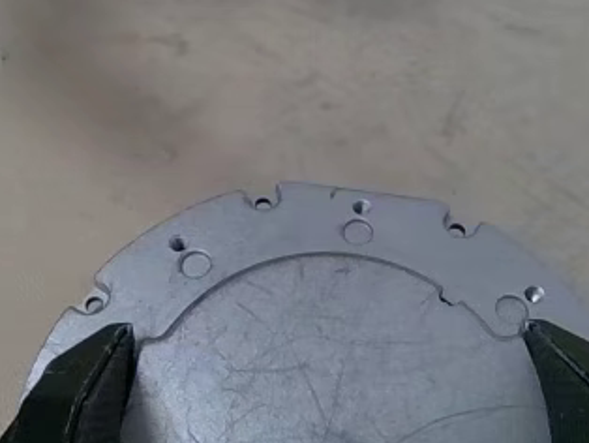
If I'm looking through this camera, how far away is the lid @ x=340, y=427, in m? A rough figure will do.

I'd estimate 0.10 m.

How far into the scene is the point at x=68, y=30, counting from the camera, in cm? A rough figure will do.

It's 19 cm away.

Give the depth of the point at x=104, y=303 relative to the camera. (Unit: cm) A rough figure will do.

The depth is 11 cm.

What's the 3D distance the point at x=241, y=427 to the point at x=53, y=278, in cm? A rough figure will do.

Just about 7 cm.

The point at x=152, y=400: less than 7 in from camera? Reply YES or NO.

YES.

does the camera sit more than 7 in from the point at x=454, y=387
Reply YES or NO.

NO.

